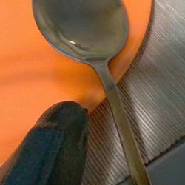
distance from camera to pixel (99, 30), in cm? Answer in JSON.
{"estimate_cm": 13.8}
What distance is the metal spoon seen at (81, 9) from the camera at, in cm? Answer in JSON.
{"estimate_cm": 14.0}
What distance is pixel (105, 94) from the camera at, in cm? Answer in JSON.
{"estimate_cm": 12.6}
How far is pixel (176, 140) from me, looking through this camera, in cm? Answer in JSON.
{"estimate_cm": 12.4}
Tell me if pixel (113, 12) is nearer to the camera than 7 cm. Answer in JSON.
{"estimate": false}
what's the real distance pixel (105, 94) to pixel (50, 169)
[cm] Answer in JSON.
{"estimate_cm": 6.3}
